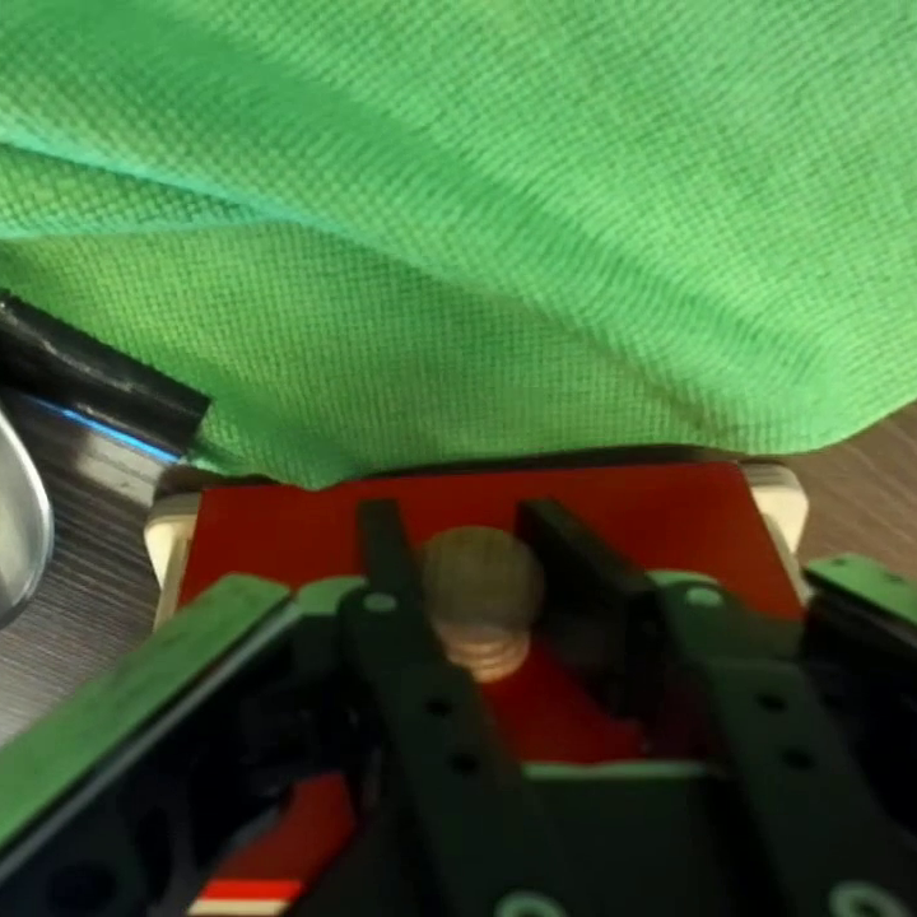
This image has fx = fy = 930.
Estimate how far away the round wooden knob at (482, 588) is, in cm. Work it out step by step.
Real size ≈ 2.8 cm
Edges: (474, 526), (496, 681)
Apparent size = √((496 - 474)² + (681 - 526)²) = 157 px
Depth = focal length × real size / apparent size = 930 × 2.8 / 157 = 16.6 cm
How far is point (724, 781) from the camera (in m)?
0.093
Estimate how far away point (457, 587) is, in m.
0.166
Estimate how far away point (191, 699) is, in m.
0.106
